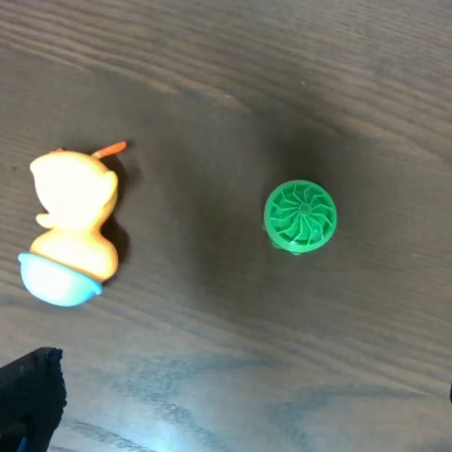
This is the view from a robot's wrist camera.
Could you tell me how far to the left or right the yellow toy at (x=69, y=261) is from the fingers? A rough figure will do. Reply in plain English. To line the gripper up with the yellow toy at (x=69, y=261), it needs to move 4 in left.
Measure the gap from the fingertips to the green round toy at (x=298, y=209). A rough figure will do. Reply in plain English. The green round toy at (x=298, y=209) sits 8 in from the gripper's fingertips.
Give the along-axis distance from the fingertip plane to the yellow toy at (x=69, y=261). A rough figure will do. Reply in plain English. In the pointing direction, the distance still to close between the jaws and the yellow toy at (x=69, y=261) is 6 in.
